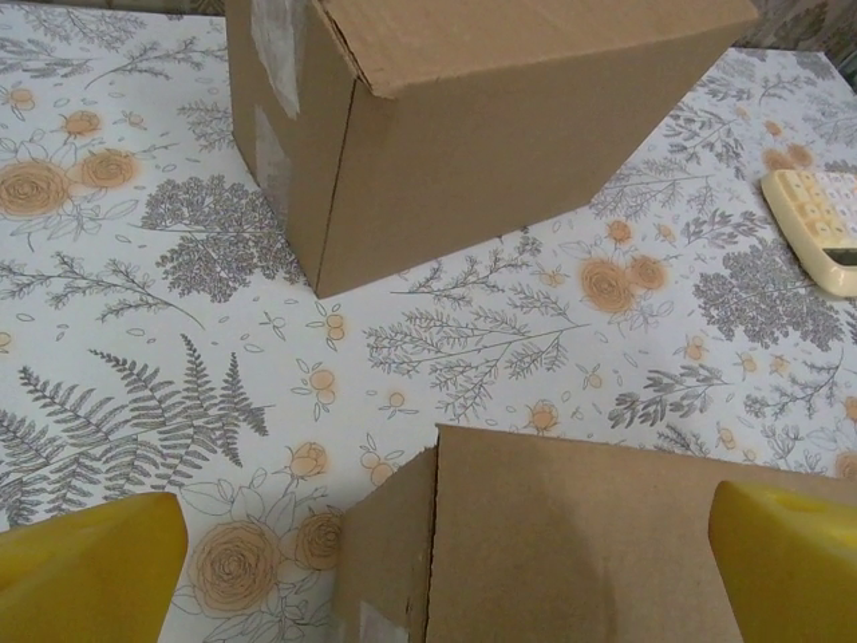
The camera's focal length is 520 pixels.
The alignment correction needed for the box at 418,127 in the gripper's frame is 0.3 inches left and 2.0 inches up.
The fingertips would come level with the box at 418,127 after a forward move of 5.7 inches.
